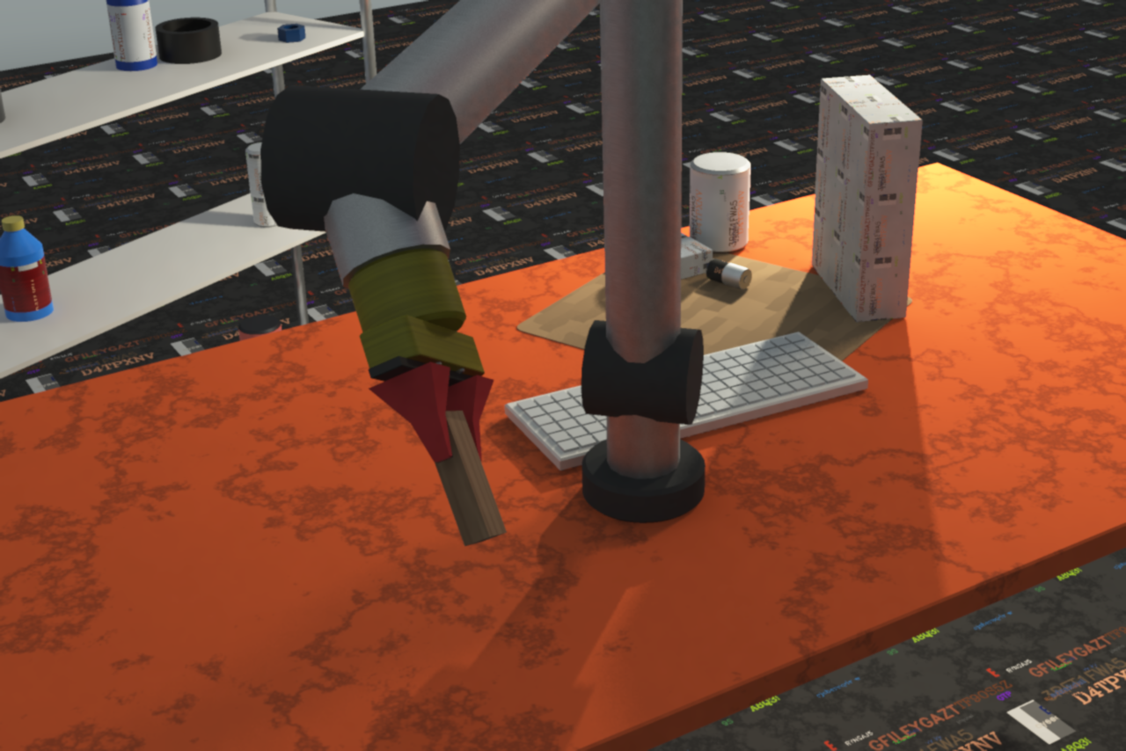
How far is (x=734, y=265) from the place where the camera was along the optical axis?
193.9 centimetres

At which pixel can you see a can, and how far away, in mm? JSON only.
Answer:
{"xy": [720, 201], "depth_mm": 2001}

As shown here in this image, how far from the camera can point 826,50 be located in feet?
18.95

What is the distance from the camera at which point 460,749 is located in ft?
3.98

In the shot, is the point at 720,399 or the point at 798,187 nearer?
the point at 720,399

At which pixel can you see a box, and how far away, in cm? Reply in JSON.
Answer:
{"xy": [866, 196], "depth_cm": 178.2}

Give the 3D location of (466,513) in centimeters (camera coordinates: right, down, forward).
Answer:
(-5.5, 7.8, 92.7)

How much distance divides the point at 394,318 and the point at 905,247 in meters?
1.03

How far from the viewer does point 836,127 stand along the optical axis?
1.85 meters

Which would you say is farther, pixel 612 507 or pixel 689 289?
pixel 689 289

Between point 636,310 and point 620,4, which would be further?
point 636,310

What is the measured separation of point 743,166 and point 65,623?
101.2 cm

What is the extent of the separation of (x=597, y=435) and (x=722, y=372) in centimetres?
18.7

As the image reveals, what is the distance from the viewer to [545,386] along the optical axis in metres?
1.73

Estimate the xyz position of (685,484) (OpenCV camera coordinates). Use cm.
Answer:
(11.2, 10.0, 148.2)

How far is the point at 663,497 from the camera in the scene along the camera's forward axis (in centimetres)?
147.2

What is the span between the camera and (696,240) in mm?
2041

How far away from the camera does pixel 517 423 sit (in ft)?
5.40

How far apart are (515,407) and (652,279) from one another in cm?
31.3
